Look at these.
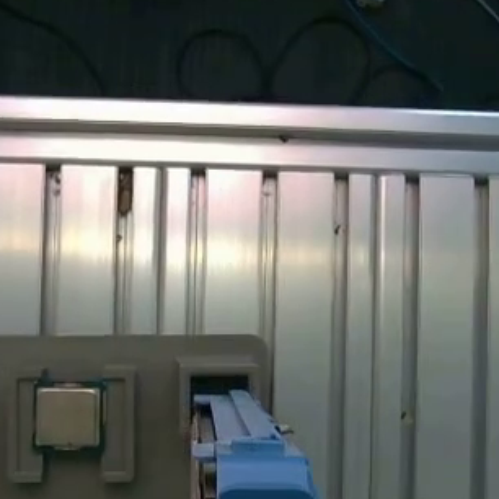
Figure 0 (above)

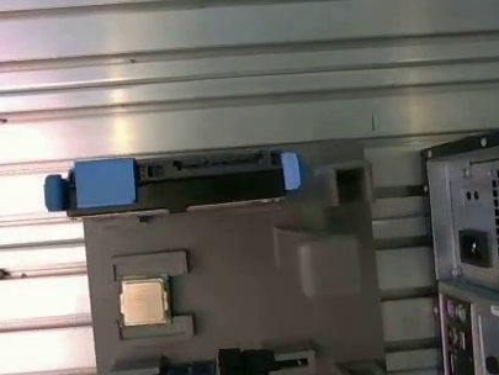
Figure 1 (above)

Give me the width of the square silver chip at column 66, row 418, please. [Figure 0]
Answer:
About 3.4 cm.
